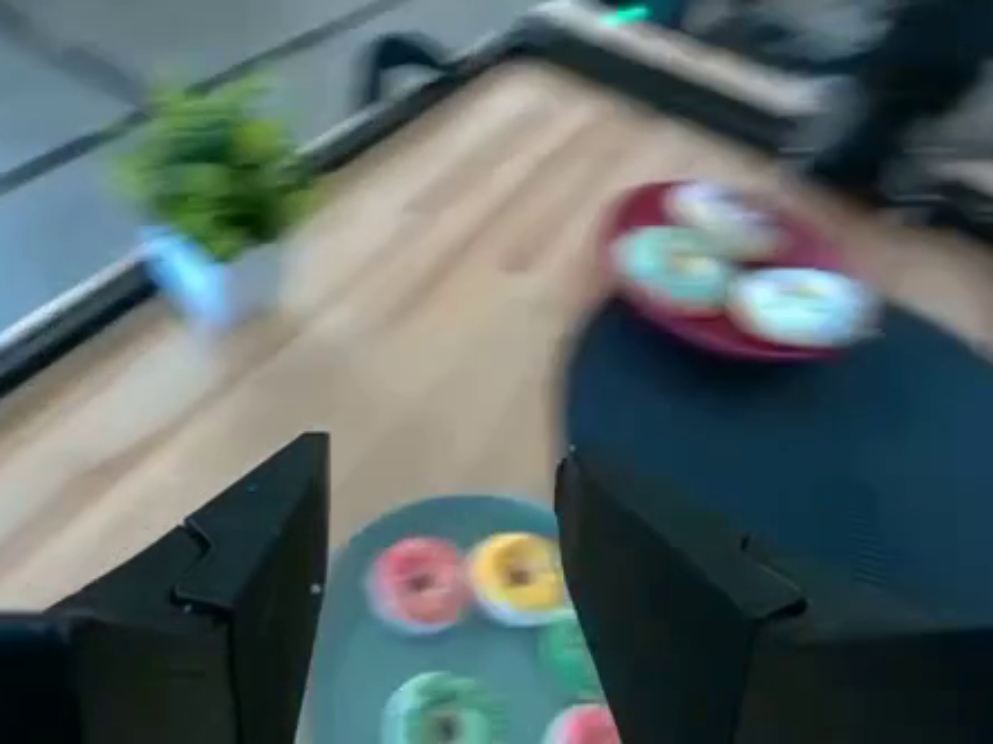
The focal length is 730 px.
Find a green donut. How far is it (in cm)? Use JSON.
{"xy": [441, 711], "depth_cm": 34.1}
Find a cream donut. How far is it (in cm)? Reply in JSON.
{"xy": [799, 307], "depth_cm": 51.0}
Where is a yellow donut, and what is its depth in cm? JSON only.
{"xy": [515, 575], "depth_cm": 37.5}
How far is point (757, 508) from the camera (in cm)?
44.1
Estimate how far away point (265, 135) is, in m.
0.390
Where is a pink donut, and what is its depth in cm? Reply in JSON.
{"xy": [417, 588], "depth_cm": 36.7}
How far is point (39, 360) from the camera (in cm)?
45.7
